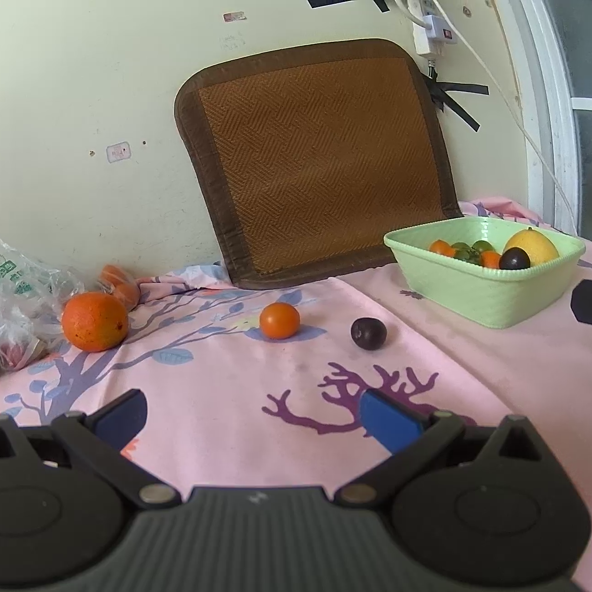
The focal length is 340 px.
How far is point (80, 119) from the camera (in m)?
0.377
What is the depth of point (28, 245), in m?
0.432
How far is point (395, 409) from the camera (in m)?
0.111
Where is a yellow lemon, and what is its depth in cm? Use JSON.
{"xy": [538, 247], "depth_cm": 21.7}
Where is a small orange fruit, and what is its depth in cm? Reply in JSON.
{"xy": [93, 317], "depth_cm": 30.3}
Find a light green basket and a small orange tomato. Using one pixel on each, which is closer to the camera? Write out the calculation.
Light green basket: at (498, 298), depth ≈ 20.0 cm
Small orange tomato: at (280, 317), depth ≈ 27.0 cm
Comparison: 20.0 < 27.0
Answer: light green basket
